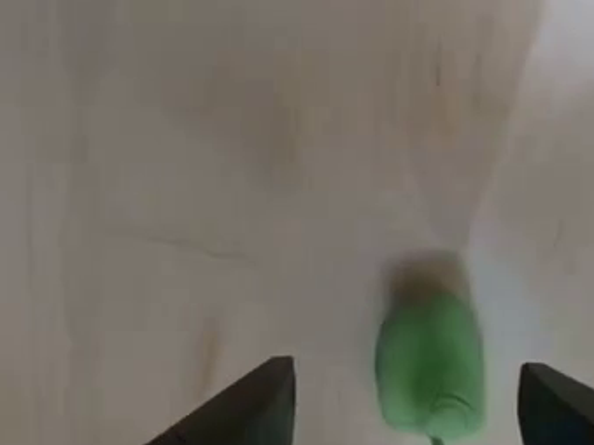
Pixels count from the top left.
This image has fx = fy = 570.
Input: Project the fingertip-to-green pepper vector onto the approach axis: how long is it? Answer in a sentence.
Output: The approach-axis offset between the TCP and the green pepper is 22 millimetres.
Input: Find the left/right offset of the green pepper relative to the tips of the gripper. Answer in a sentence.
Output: To be in line with the green pepper, the fingertips should slide 6 millimetres right.
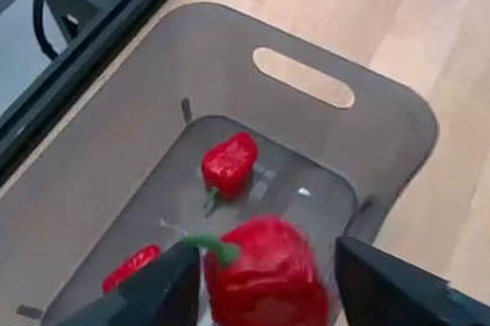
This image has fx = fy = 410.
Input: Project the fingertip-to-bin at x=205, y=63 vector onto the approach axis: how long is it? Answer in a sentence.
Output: The approach-axis offset between the TCP and the bin at x=205, y=63 is 140 millimetres.
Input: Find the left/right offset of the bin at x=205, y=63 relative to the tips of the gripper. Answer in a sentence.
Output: To be in line with the bin at x=205, y=63, the fingertips should slide 25 millimetres left.
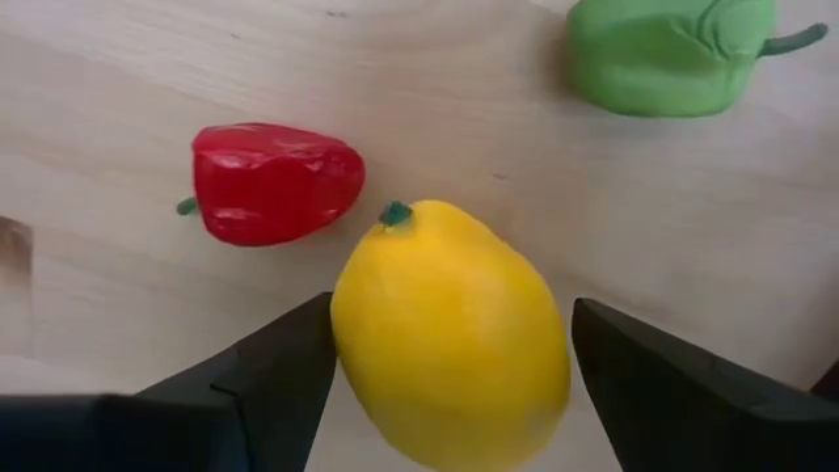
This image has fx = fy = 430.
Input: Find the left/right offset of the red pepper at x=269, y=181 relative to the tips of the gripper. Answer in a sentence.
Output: To be in line with the red pepper at x=269, y=181, the fingertips should slide 41 millimetres left.
